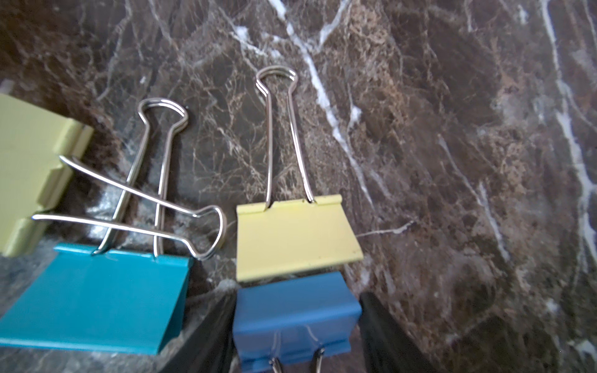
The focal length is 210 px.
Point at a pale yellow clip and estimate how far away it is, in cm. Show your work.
Location: (294, 238)
Edge pixels: (237, 244), (350, 225)
Apparent size = sqrt((350 - 237)^2 + (244 - 225)^2) = 115 px
Actual size ≈ 5.0 cm
Depth = focal length * actual size / apparent size = 210 * 5.0 / 115 = 9.1 cm
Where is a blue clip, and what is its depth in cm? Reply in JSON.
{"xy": [294, 316], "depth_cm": 7.9}
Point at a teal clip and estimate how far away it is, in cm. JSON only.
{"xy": [97, 297], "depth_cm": 7.8}
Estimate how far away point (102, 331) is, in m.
0.07
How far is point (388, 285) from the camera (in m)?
0.11
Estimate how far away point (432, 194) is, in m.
0.12
